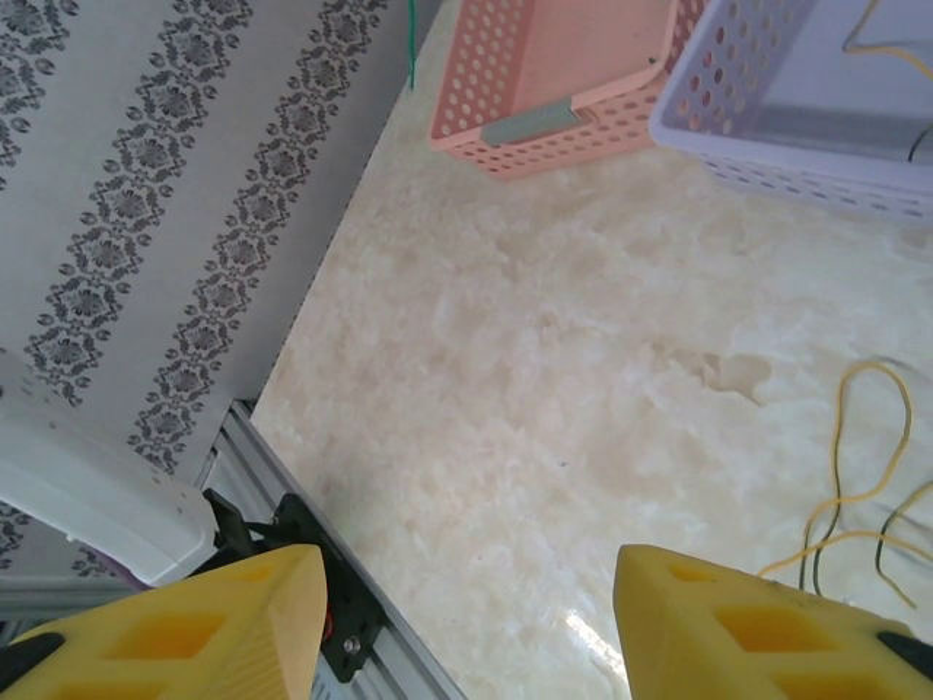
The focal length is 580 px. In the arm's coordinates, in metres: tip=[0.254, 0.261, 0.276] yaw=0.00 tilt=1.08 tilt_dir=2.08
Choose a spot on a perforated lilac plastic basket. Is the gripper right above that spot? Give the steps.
Perforated lilac plastic basket: at (785, 115)
Spot straight below the gripper: (841, 595)
Gap right in the picture ≈ 0.038 m (measured parallel to the ground, though from here the point appears left of the landing spot)
Gap up in the picture ≈ 0.274 m
Picture right, in the arm's axes = (cos(yaw), sin(yaw)) = (cos(0.00), sin(0.00)) = (1.000, 0.000)
Picture up, in the arm's axes = (-sin(yaw), cos(yaw)) = (0.000, 1.000)
Move = gap right × picture right + gap up × picture up = 0.038 × (1.000, 0.000) + 0.274 × (0.000, 1.000) = (0.038, 0.274) m
Target = tip + move = (0.254, 0.261) + (0.038, 0.274) = (0.292, 0.535) m
Length of the move = √(0.038² + 0.274²) = 0.277 m
Lined up (within 0.02 m)? 0.277 ≥ 0.02, so no
